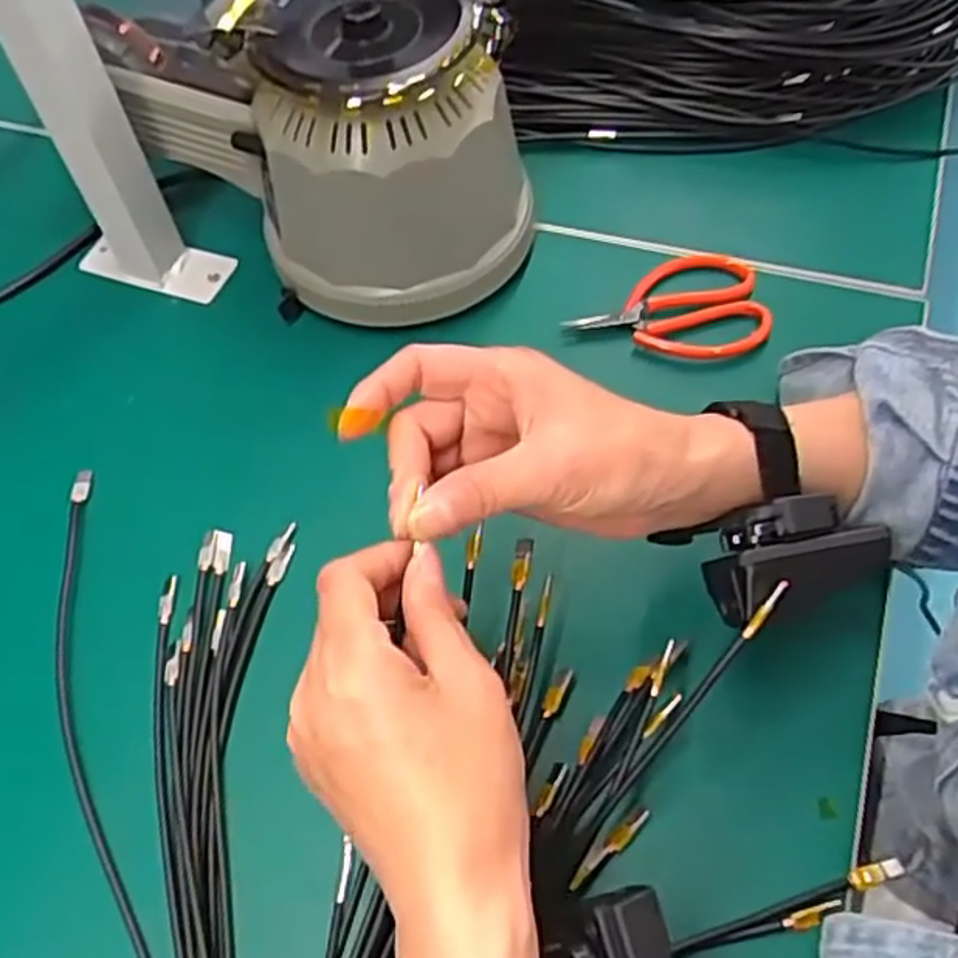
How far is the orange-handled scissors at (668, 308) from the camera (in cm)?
52.4
